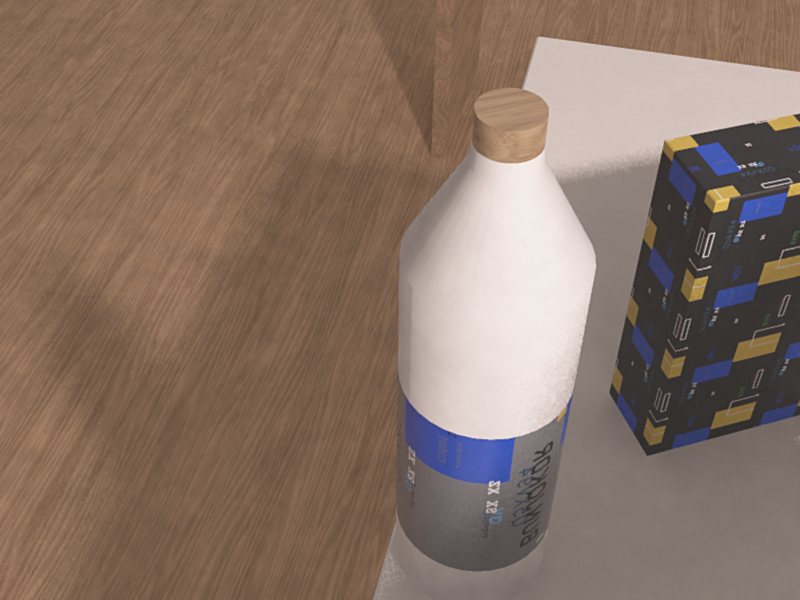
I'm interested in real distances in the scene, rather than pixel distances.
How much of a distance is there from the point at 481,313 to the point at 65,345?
170.1cm

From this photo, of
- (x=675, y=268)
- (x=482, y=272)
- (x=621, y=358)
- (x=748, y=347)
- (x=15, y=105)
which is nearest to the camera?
(x=482, y=272)

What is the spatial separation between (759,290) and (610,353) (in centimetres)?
16.4

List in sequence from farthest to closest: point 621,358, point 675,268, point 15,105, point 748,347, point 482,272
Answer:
point 15,105 > point 621,358 > point 748,347 > point 675,268 > point 482,272

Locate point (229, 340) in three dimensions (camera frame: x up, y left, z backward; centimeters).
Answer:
(-7.5, 31.5, -205.1)

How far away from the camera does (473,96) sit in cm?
262.0

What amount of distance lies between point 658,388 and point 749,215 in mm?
138

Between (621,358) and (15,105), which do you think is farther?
(15,105)

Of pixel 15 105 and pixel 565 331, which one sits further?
pixel 15 105

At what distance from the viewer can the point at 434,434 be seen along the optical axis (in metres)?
0.534

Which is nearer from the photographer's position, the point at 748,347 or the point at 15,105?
the point at 748,347

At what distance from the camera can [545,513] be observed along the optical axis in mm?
598

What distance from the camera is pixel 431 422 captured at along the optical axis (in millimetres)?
529

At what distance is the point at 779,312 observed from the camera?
64.6 cm

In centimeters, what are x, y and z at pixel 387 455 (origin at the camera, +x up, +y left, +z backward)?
(-26.1, 2.1, -186.7)

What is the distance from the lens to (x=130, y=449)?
1870mm

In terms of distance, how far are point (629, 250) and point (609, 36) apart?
2095 millimetres

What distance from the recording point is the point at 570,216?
1.562 feet

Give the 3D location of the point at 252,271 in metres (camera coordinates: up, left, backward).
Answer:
(0.056, 0.290, -2.184)

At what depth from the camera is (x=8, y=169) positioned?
240.5 centimetres

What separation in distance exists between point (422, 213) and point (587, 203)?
0.422 metres

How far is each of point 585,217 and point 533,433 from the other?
1.252ft

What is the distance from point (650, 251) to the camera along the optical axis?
25.32 inches
